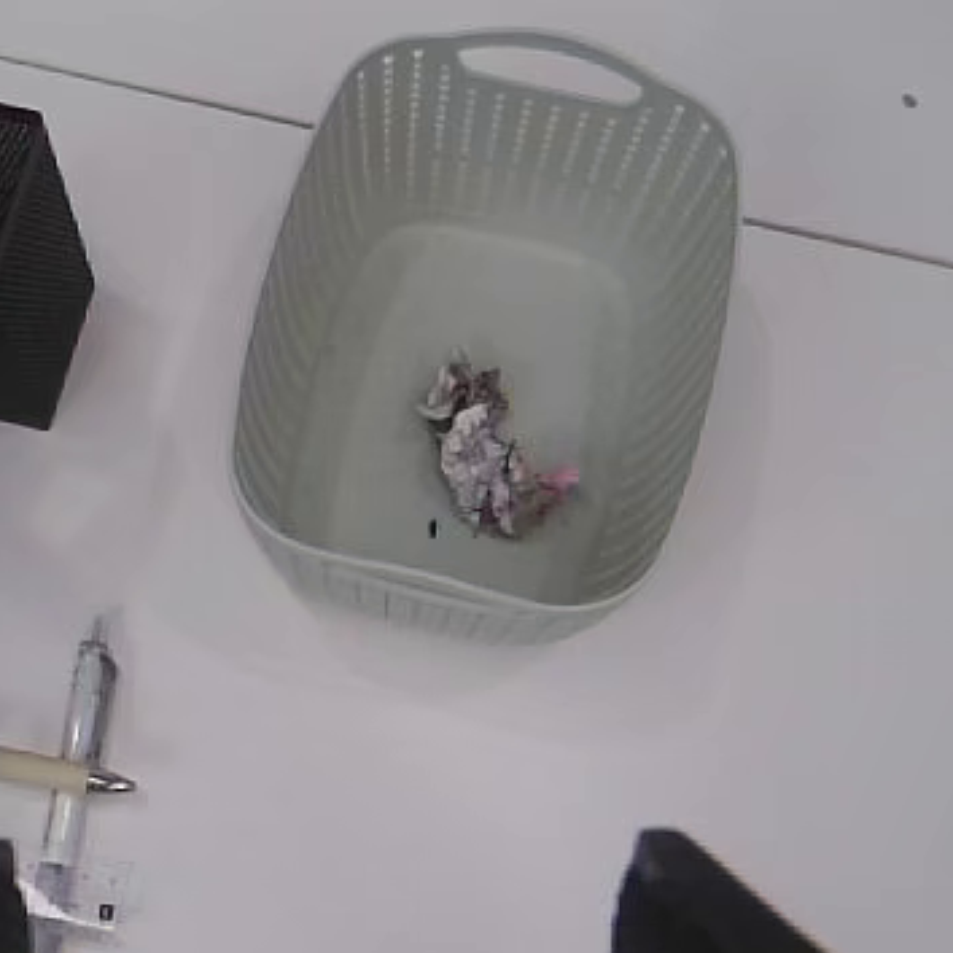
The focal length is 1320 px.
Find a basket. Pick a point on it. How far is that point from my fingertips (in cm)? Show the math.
Where the fingertips would meet: pixel (313, 872), depth: about 12.1 cm
Basket: pixel (545, 230), depth: about 55.6 cm
Forward = object depth - fingertip depth = 55.6 - 12.1 = 43.5 cm
Right of the fingertips: about 9.3 cm
Down from the fingertips: about -17.9 cm
Distance = sqrt(forward^2 + right^2 + down^2) = sqrt(43.5^2 + 9.3^2 + (-17.9)^2) = 47.9 cm
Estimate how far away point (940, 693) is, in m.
0.502
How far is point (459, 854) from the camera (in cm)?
48.4
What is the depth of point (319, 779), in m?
0.492
